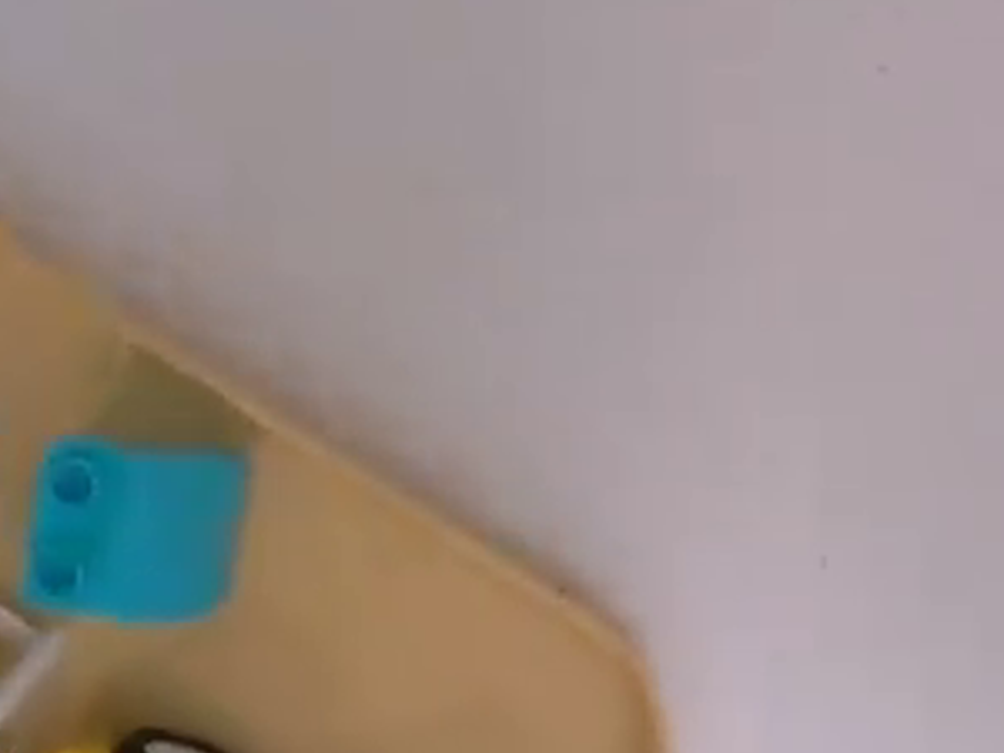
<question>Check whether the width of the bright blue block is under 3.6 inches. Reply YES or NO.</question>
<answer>YES</answer>
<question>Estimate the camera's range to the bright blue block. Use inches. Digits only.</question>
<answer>9.7</answer>
